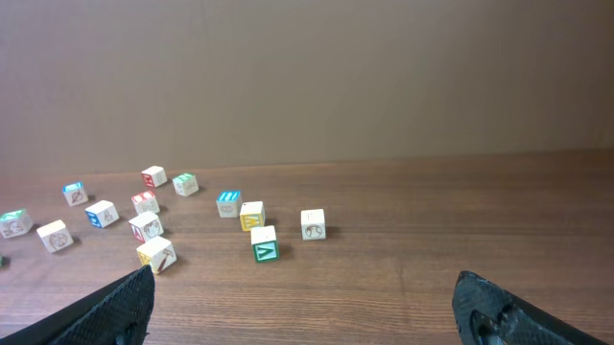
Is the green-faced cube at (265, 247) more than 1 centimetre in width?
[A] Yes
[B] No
A
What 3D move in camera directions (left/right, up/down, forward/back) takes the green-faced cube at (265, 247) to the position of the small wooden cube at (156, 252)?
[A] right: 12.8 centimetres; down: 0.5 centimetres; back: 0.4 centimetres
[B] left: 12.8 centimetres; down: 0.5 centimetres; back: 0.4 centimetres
B
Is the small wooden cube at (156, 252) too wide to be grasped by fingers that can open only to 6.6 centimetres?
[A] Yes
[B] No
B
